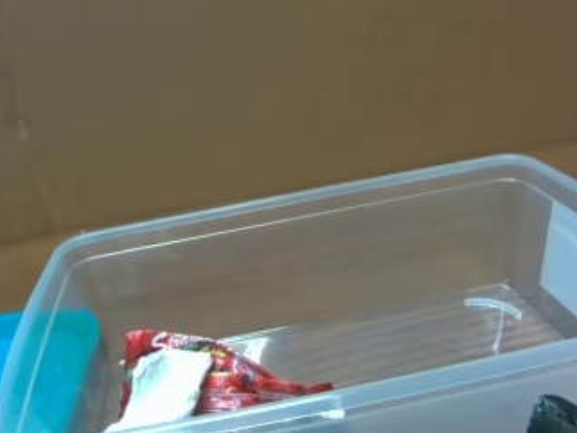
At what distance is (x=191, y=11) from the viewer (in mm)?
552

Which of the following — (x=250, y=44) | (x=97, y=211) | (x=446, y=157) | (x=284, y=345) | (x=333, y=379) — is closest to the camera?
(x=333, y=379)

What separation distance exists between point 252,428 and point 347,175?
447mm

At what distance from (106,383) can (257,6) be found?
374 mm

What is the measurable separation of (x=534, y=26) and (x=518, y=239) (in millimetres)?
320

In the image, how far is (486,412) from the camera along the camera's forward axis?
0.248m

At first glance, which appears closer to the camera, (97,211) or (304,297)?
(304,297)

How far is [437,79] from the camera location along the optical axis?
2.057 feet

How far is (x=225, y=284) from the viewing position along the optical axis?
40.6 centimetres

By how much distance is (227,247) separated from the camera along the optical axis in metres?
0.395

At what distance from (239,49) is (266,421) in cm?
42.5

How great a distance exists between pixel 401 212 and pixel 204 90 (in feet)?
0.896

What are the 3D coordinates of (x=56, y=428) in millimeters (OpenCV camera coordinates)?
(-121, 111, 295)

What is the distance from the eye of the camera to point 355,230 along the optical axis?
0.406m

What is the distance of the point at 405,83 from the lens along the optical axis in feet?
2.042

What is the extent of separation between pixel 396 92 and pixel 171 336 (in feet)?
1.280

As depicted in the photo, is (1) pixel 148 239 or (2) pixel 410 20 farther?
(2) pixel 410 20

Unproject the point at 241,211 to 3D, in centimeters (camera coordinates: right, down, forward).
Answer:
(-3.2, -0.4, 38.9)

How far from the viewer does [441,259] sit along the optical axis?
423 mm

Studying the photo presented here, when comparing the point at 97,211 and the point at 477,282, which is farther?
the point at 97,211

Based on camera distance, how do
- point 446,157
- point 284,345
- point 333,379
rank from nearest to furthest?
point 333,379
point 284,345
point 446,157

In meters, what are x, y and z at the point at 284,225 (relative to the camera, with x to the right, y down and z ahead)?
(-0.003, 0.006, 0.396)

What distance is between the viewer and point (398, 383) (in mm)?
235
